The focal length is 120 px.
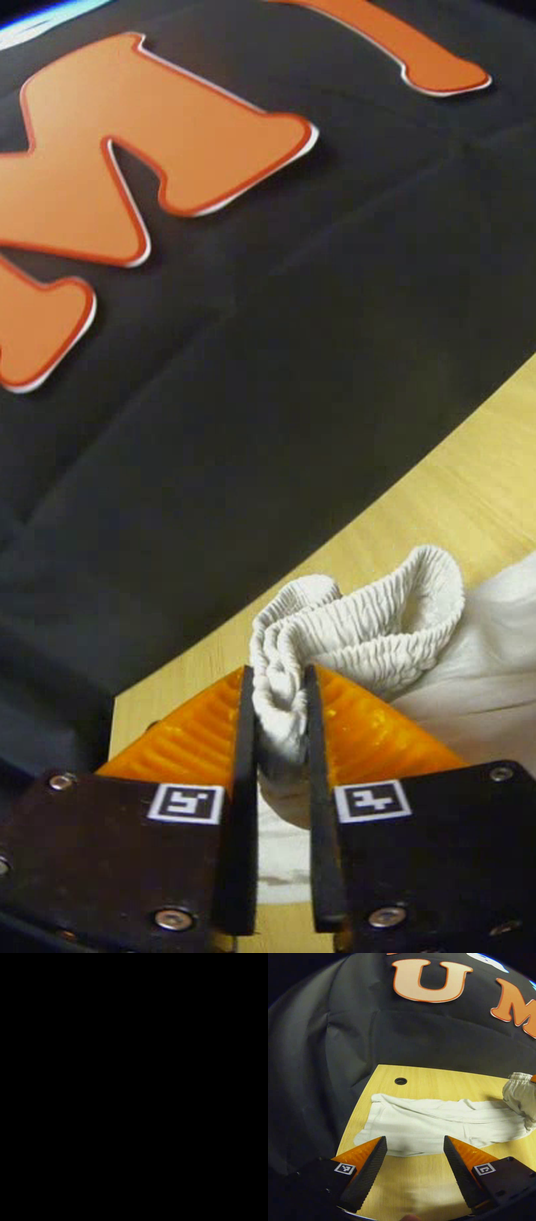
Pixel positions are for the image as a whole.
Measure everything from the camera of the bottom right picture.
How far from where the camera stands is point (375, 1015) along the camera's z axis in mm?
461

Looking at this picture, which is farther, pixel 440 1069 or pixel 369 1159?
pixel 440 1069

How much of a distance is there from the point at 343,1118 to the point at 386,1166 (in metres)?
0.63

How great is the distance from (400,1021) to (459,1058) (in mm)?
365

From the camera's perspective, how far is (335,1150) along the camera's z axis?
682 mm

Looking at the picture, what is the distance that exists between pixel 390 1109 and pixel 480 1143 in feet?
1.12

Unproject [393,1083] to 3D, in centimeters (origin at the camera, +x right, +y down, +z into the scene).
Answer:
(-3.8, -1.7, 56.0)

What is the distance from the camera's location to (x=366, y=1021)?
0.46 meters

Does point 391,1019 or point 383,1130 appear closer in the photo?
point 383,1130

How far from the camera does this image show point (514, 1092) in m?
0.29

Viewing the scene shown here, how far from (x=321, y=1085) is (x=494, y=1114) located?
85.0 cm

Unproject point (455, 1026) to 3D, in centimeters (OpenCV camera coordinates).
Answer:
(22.9, -30.6, 42.6)

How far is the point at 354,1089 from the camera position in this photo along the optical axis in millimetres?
620

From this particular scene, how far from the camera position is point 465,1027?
41.6cm

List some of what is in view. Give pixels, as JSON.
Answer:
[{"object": "bench", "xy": [416, 1184]}]

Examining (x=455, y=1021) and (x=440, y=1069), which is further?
(x=440, y=1069)

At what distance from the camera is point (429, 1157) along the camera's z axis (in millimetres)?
263

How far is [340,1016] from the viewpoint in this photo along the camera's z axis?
1.258 feet
